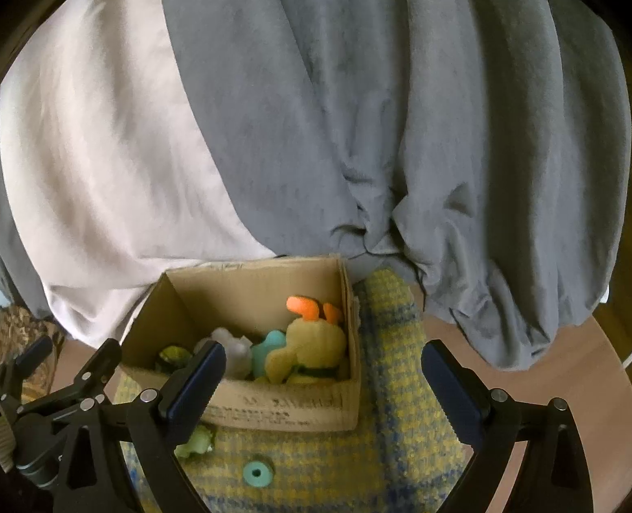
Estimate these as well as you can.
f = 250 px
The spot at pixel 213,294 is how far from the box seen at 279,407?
~178 mm
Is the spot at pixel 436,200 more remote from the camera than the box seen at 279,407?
yes
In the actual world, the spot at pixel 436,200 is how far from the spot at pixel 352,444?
~290 mm
